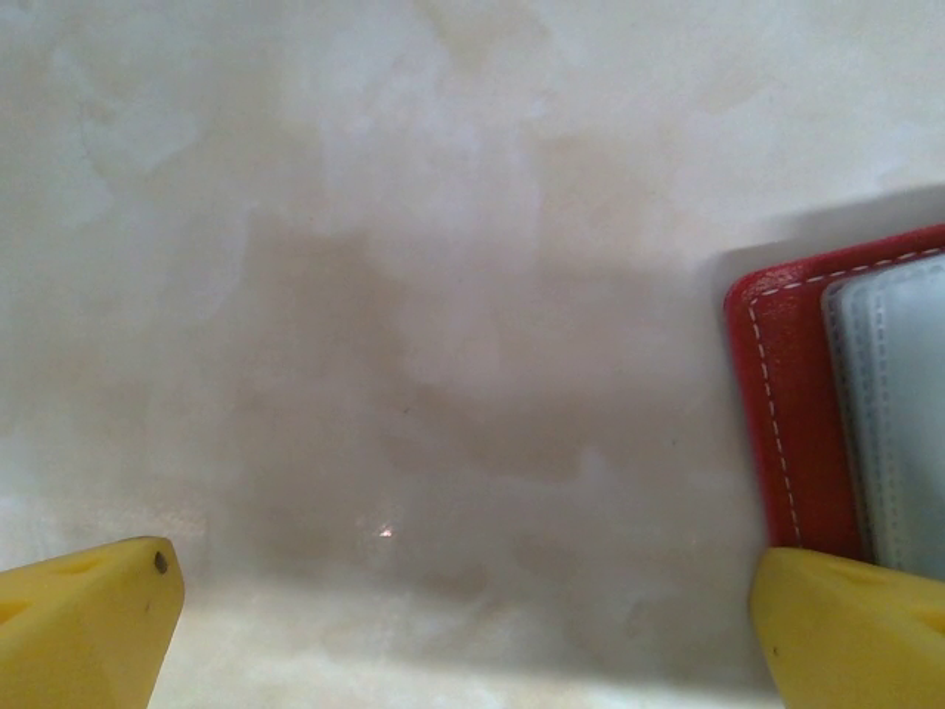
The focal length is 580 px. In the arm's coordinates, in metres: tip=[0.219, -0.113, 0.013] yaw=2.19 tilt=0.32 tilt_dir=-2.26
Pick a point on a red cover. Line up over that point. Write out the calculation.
Red cover: pixel (772, 306)
Going straight down, the gripper lands at: (470, 556)
Error right in the picture ≈ 0.044 m
Error up in the picture ≈ 0.043 m
Picture right, in the arm's axes = (cos(yaw), sin(yaw)) = (cos(2.19), sin(2.19)) = (-0.580, 0.814)
Picture up, in the arm's axes = (-sin(yaw), cos(yaw)) = (-0.814, -0.580)
Move = error right · picture right + error up · picture up = 0.044 · (-0.580, 0.814) + 0.043 · (-0.814, -0.580) = (-0.061, 0.011) m
Target = tip + move = (0.219, -0.113) + (-0.061, 0.011) = (0.158, -0.102) m
Length of the move = √((-0.061)² + 0.011²) = 0.062 m
Lined up already (within 0.02 m)? 0.062 ≥ 0.02, so no
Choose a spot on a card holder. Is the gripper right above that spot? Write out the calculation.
Card holder: pixel (883, 316)
Going straight down, the gripper lands at: (470, 556)
Error right in the picture ≈ 0.057 m
Error up in the picture ≈ 0.043 m
Picture right, in the arm's axes = (cos(yaw), sin(yaw)) = (cos(2.19), sin(2.19)) = (-0.580, 0.814)
Picture up, in the arm's axes = (-sin(yaw), cos(yaw)) = (-0.814, -0.580)
Move = error right · picture right + error up · picture up = 0.057 · (-0.580, 0.814) + 0.043 · (-0.814, -0.580) = (-0.068, 0.021) m
Target = tip + move = (0.219, -0.113) + (-0.068, 0.021) = (0.151, -0.092) m
Length of the move = √((-0.068)² + 0.021²) = 0.071 m
Lined up (within 0.02 m)? 0.071 ≥ 0.02, so no
